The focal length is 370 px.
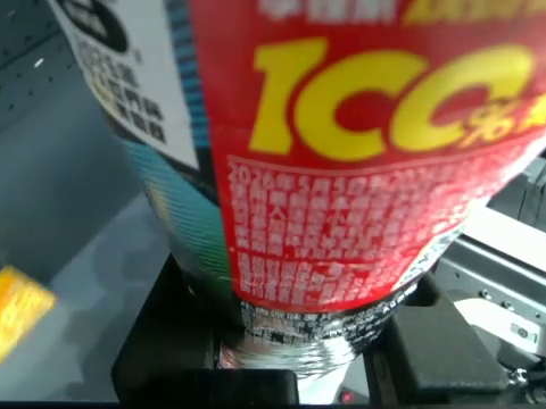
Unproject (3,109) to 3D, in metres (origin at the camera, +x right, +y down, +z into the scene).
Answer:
(-0.241, -0.085, 0.317)

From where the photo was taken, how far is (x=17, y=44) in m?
0.30

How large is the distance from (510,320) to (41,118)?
20.42 inches

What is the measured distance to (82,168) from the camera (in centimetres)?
31.9

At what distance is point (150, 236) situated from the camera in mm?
300

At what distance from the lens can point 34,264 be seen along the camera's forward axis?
0.889ft

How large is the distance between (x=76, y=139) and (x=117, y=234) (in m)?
0.11

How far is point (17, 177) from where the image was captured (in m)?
0.30

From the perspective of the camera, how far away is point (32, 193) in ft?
0.98

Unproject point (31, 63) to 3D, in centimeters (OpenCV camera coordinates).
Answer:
(-21.3, -12.5, 31.4)

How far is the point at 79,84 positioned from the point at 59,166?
0.10 meters

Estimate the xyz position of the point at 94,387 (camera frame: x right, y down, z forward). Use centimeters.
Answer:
(-12.0, 12.4, 24.0)

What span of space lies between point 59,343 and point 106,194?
123 mm

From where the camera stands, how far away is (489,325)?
400 millimetres

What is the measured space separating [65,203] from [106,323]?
0.11 metres

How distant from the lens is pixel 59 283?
0.27 meters

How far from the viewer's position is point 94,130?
0.34 metres

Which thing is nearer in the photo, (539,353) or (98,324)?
(98,324)
